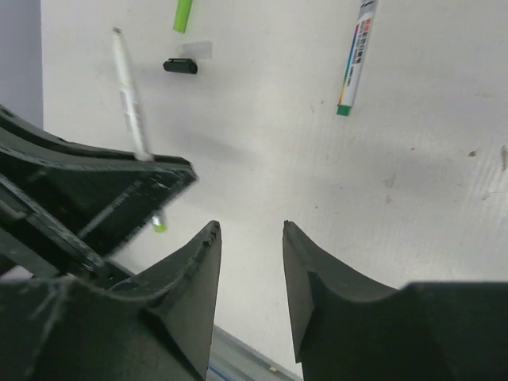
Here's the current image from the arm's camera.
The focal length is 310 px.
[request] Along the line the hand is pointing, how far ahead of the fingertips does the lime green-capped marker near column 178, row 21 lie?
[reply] That'd be 25 cm.
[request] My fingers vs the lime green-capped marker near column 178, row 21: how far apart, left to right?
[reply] 8 cm to the left, roughly.
